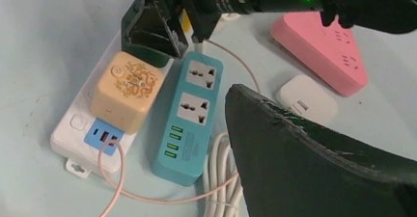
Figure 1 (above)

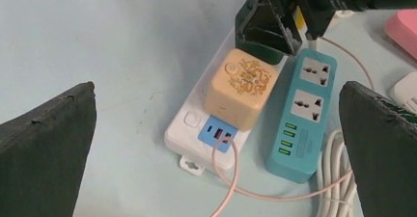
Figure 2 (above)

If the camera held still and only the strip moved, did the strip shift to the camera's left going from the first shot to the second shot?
no

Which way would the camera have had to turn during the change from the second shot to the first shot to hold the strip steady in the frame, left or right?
left

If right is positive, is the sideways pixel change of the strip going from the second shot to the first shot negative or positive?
negative

